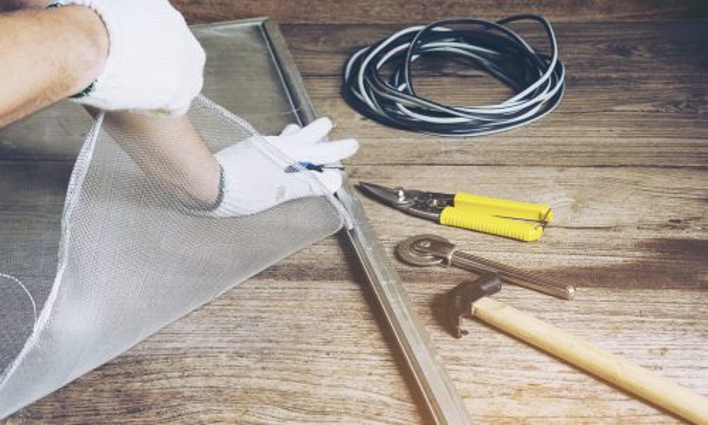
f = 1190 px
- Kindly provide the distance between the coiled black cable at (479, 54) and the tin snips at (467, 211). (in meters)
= 0.41
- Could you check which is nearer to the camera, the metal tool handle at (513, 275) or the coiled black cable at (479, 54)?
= metal tool handle
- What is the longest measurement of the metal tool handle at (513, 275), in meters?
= 0.15
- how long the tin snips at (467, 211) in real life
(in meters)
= 0.23
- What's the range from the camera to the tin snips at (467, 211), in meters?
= 1.45
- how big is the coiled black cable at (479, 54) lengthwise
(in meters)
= 0.32
